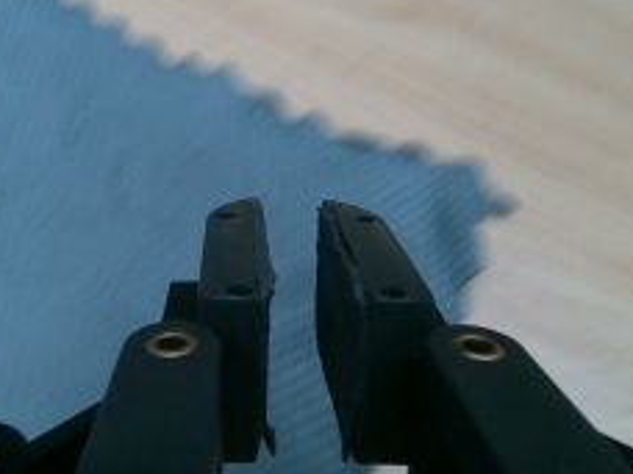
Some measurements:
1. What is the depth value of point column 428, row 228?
Looks like 156 millimeters.
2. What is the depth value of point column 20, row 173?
Looks like 146 millimeters.
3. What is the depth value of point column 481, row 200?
Looks like 162 millimeters.
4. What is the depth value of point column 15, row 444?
Looks like 60 millimeters.
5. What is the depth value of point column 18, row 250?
Looks like 137 millimeters.
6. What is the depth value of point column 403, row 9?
Looks like 191 millimeters.
